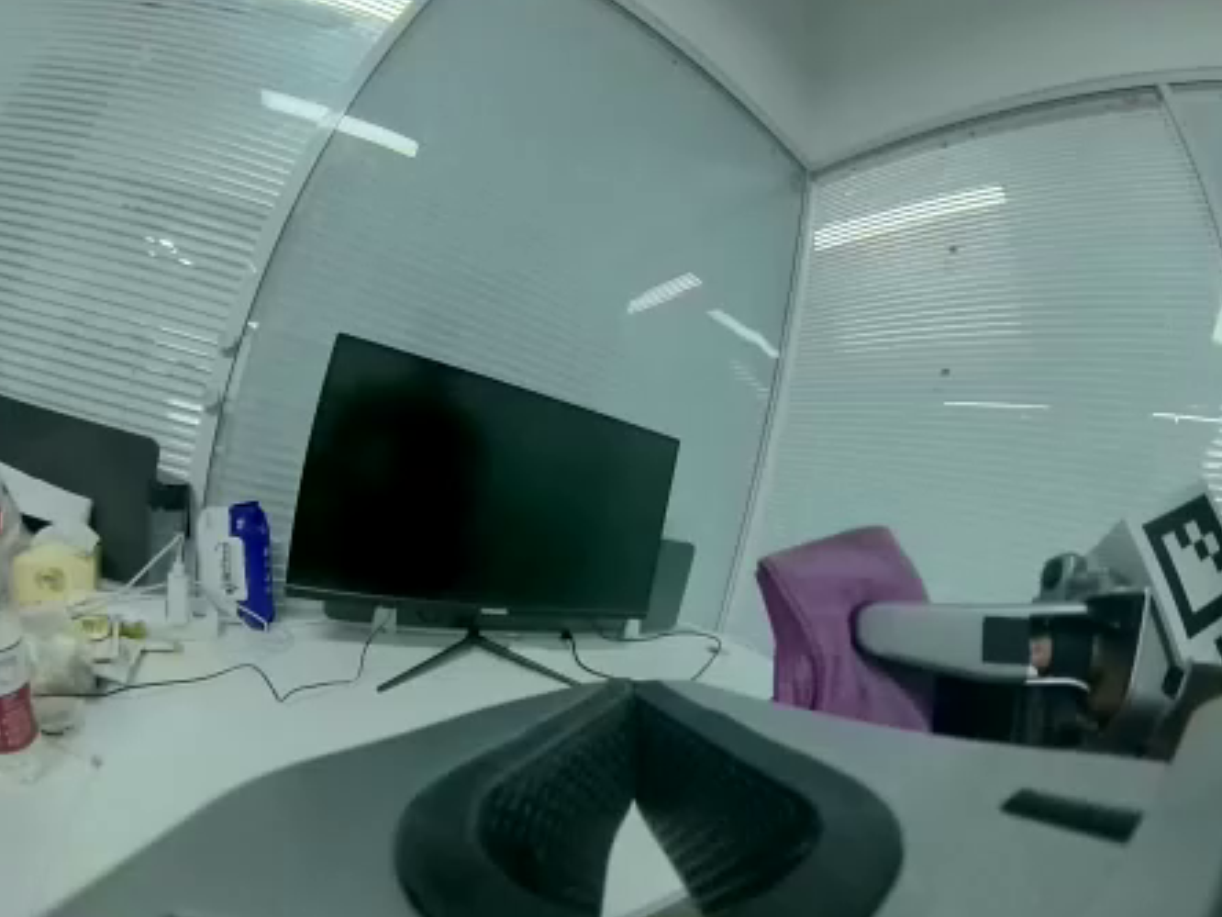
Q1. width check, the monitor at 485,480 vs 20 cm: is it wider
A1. Yes.

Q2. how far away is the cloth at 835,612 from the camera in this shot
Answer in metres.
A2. 0.181 m.

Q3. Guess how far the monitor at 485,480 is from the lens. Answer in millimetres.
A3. 615 mm.

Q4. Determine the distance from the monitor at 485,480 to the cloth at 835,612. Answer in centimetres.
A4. 54.5 cm.

